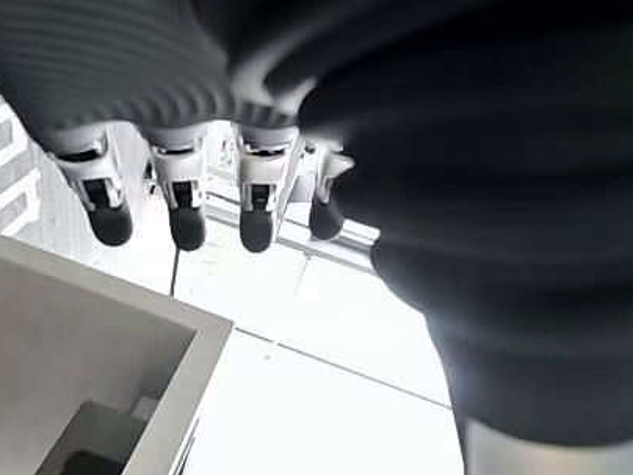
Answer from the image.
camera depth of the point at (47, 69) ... 8.5cm.
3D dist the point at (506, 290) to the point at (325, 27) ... 4.2cm.
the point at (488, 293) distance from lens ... 6.9cm.
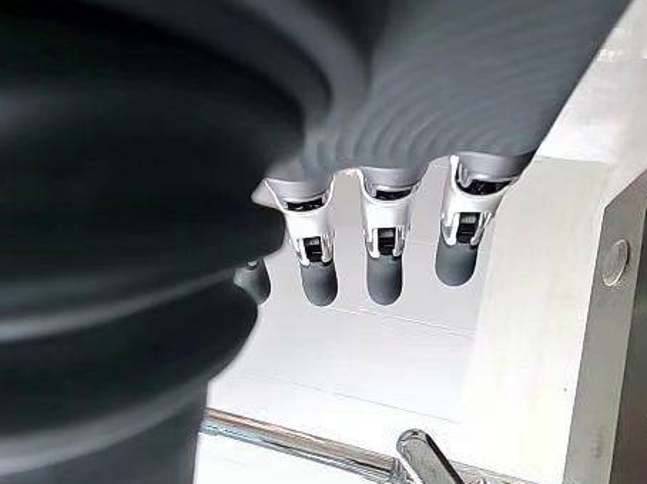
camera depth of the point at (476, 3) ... 6.5cm.
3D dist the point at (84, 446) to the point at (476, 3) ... 7.7cm.
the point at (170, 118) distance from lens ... 5.5cm.
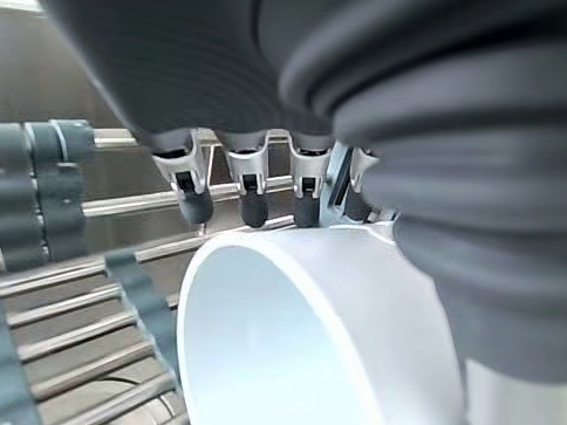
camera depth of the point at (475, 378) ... 6.1cm.
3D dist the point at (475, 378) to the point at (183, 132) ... 10.4cm.
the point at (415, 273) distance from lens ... 8.7cm.
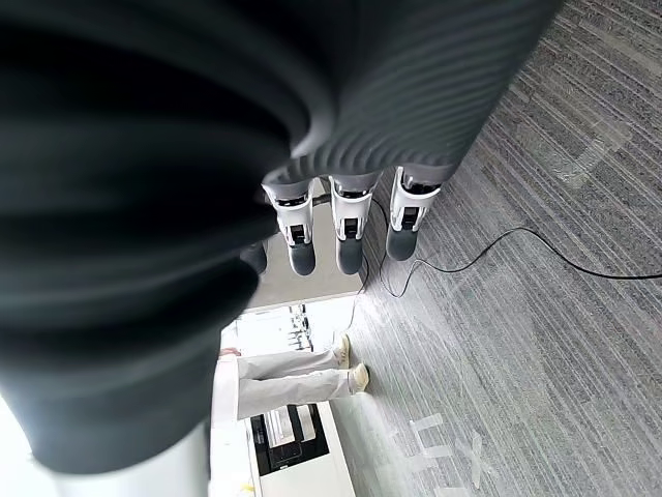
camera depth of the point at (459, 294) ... 107.2cm.
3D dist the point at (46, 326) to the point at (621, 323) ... 92.5cm.
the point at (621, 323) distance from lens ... 67.1cm.
